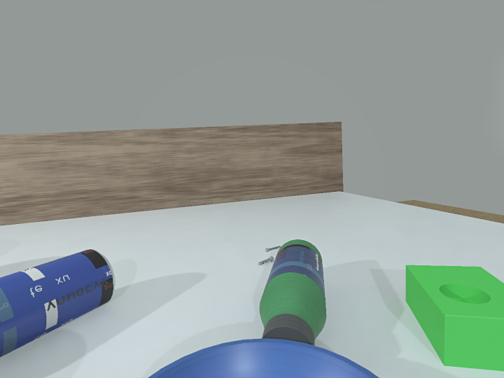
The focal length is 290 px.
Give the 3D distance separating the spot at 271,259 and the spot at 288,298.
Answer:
Approx. 16.9 cm
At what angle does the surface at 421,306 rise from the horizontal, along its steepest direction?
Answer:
Approx. 90°
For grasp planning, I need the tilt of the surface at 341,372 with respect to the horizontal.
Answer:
Approx. 65°
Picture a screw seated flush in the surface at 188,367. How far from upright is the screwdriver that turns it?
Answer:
Approx. 64°
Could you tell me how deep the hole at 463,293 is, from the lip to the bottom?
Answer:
Approx. 1.0 cm
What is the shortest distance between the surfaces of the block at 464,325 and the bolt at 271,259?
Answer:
Approx. 14.8 cm
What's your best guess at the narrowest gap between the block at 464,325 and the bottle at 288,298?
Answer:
Approx. 6.6 cm
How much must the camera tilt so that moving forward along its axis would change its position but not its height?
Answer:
Approx. 7°
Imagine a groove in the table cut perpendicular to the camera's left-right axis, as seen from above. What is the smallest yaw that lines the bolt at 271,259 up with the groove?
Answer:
Approx. 50°
